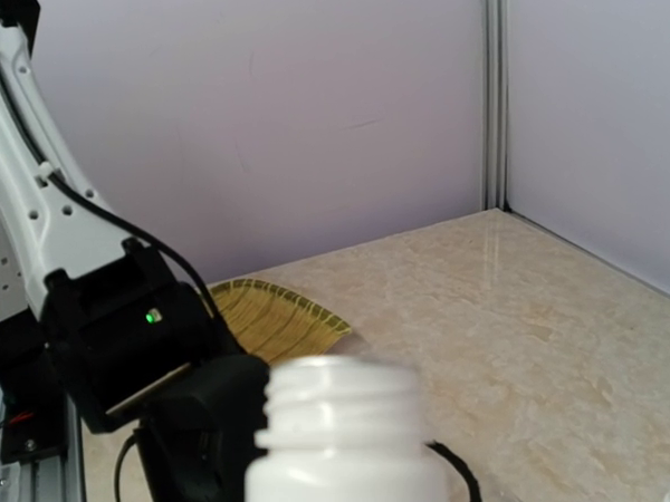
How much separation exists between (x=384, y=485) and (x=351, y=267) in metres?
0.753

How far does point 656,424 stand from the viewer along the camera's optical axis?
48.2cm

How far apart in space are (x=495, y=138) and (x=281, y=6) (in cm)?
44.3

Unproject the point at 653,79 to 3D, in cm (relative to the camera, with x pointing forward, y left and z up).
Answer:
(65.7, -40.9, 22.0)

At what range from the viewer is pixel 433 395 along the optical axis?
561 millimetres

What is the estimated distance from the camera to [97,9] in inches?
26.15

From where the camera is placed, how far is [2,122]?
28.3 cm

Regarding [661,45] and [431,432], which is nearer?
[431,432]

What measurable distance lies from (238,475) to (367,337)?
45.4 cm

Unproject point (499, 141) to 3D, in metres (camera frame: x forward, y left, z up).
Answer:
(0.980, -0.292, 0.195)

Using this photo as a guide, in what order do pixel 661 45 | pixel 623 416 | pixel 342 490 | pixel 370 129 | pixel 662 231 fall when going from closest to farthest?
pixel 342 490, pixel 623 416, pixel 661 45, pixel 662 231, pixel 370 129

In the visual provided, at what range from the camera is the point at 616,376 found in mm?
551

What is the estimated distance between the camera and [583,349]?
59.9 centimetres

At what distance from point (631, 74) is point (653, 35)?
6.4 centimetres

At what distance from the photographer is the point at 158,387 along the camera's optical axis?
0.953 ft

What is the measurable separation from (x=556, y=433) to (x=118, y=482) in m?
0.404

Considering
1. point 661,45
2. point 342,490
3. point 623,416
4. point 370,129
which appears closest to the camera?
point 342,490

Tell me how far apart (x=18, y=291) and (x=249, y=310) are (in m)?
0.293

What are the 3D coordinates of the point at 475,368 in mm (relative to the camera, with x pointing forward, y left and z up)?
(591, -149, -125)

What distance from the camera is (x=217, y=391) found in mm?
224

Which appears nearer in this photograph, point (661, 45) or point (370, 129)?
point (661, 45)

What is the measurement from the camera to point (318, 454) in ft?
0.251
